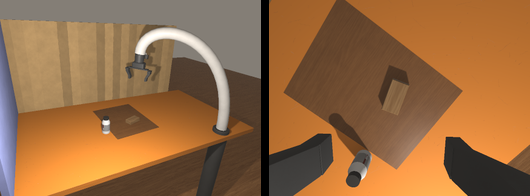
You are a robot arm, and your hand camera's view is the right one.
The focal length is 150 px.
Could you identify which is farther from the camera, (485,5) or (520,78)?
(520,78)

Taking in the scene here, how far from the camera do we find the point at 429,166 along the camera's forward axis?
0.410 m

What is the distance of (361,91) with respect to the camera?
0.377m

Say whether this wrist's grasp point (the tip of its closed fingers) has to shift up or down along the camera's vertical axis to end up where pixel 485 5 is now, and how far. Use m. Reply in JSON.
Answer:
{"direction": "up", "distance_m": 0.239}

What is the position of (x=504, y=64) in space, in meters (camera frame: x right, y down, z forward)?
(0.244, -0.076, 0.351)

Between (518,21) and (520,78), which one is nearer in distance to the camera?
(518,21)

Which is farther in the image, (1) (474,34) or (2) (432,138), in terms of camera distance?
(2) (432,138)

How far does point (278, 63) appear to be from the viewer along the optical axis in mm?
372

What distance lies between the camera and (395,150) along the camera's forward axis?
15.93 inches

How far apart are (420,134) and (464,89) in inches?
6.09

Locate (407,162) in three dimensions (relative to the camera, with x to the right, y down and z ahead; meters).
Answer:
(0.023, 0.176, 0.411)

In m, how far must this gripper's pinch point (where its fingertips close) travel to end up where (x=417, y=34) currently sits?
0.299

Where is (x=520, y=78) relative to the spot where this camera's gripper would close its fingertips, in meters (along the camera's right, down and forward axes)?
(0.291, -0.084, 0.242)

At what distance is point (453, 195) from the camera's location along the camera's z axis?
425mm

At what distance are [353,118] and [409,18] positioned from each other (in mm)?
273

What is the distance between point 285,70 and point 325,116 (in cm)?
14.9

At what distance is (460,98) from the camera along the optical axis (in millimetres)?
370

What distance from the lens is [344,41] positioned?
0.355m

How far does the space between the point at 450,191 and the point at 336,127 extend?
0.360 meters

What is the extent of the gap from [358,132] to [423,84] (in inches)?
8.28

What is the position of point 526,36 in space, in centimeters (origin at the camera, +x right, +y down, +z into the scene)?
(28.2, -13.7, 33.7)

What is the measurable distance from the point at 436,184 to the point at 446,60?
1.098 ft

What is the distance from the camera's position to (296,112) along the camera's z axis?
395 millimetres

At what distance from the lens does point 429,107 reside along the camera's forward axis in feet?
1.239
